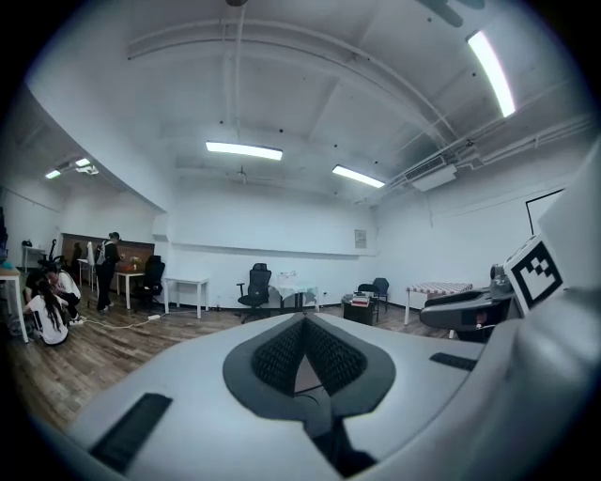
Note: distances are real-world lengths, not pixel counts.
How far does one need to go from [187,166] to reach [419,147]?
555.6cm

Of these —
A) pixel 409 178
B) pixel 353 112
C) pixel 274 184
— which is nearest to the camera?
pixel 353 112

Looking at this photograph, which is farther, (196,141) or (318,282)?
(318,282)

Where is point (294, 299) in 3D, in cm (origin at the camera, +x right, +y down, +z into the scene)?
(-24.3, 151.0, 356.2)

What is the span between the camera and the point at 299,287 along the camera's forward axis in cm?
274.0

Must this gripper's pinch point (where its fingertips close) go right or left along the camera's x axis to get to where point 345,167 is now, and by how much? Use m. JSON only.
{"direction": "right", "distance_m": 0.790}

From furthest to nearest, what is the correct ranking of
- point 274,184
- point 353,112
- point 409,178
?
1. point 274,184
2. point 409,178
3. point 353,112

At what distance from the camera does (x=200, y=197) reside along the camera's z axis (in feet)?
10.31

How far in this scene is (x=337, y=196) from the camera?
424.0cm

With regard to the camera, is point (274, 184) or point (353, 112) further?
point (274, 184)

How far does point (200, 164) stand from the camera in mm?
2924

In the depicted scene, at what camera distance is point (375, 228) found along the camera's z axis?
4.73 m

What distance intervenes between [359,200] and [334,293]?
301.1cm

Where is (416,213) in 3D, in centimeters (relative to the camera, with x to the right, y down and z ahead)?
(322.4, -79.9, 341.3)

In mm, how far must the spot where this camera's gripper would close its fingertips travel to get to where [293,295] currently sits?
3728

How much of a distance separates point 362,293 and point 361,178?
244.1cm

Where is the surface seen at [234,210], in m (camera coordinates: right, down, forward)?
(-1.775, -0.786, 3.387)

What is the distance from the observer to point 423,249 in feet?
10.32

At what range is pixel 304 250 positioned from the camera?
3.85 m

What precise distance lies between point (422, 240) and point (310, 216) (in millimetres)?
3208

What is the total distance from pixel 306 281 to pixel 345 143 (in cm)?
349.1

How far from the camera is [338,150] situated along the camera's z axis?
9.234 feet

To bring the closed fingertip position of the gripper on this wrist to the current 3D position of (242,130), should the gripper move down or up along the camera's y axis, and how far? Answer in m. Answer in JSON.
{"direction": "up", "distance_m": 2.236}

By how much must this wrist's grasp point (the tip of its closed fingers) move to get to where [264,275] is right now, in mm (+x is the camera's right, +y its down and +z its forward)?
(-902, 725, 3012)

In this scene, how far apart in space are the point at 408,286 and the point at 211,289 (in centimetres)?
523.2

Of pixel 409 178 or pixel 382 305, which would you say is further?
pixel 382 305

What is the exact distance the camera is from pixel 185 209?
2.99 meters
